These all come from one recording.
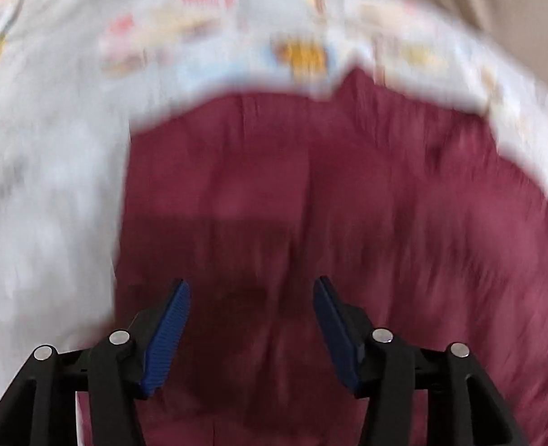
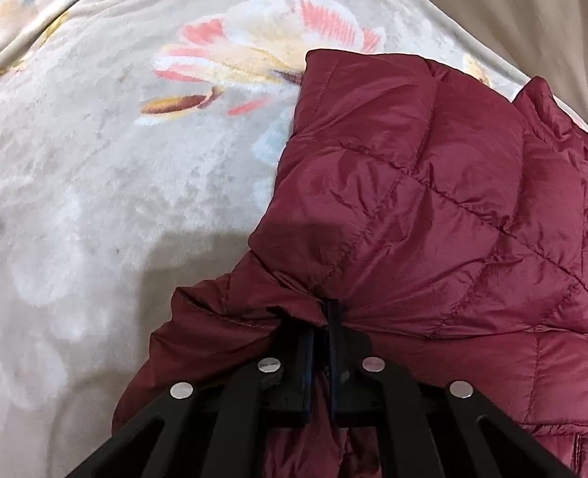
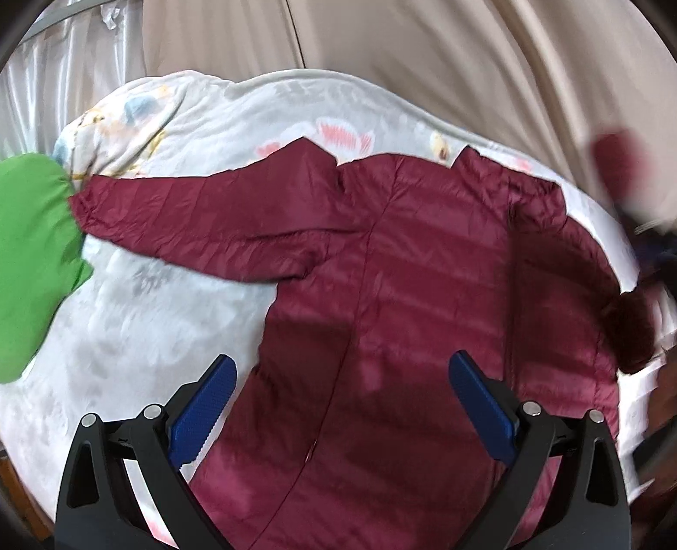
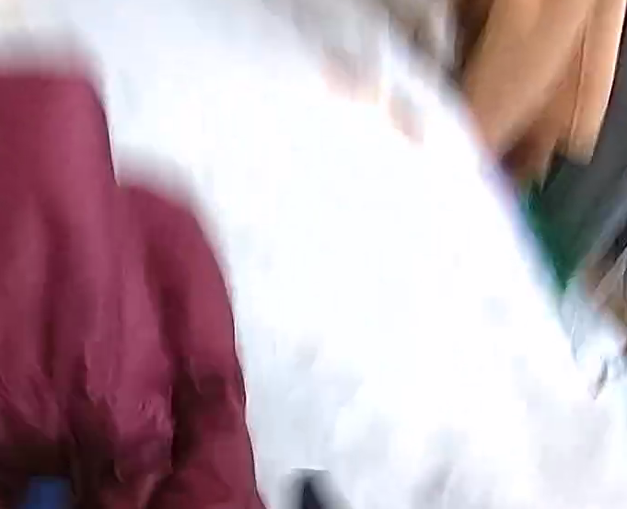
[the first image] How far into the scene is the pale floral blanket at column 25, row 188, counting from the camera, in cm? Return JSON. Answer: {"estimate_cm": 16}
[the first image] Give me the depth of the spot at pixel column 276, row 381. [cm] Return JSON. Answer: {"estimate_cm": 13}
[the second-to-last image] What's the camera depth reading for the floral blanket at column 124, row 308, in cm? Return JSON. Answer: {"estimate_cm": 24}
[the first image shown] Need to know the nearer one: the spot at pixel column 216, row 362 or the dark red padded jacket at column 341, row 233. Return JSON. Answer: {"estimate": "spot at pixel column 216, row 362"}
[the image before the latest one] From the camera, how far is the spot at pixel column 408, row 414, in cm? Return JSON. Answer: {"estimate_cm": 20}
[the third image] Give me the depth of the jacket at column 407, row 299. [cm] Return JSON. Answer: {"estimate_cm": 26}
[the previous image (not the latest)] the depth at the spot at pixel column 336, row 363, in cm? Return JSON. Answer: {"estimate_cm": 22}
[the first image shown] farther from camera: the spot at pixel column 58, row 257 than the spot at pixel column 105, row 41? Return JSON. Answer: {"estimate": false}
